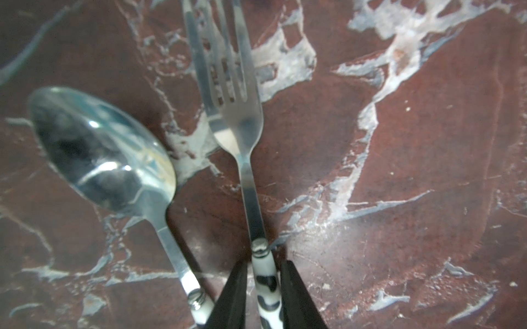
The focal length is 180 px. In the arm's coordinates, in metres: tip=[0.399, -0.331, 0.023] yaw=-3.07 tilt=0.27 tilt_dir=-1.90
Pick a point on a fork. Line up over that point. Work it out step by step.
Fork: pixel (244, 120)
Going straight down, the gripper lands at: (263, 267)
Error right in the image ≈ -0.008 m
Error up in the image ≈ 0.070 m
Image right, in the arm's axes = (cos(yaw), sin(yaw)) = (cos(-3.07), sin(-3.07)) = (-0.997, -0.072)
Image up, in the arm's axes = (-sin(yaw), cos(yaw)) = (0.072, -0.997)
Move = error right * image right + error up * image up = -0.008 * (-0.997, -0.072) + 0.070 * (0.072, -0.997) = (0.013, -0.069) m
Target = tip + move = (0.399, -0.331) + (0.013, -0.069) = (0.412, -0.400) m
Distance to move = sqrt(0.013^2 + (-0.069)^2) = 0.070 m
Lined up already (within 0.02 m)? 0.070 >= 0.02, so no
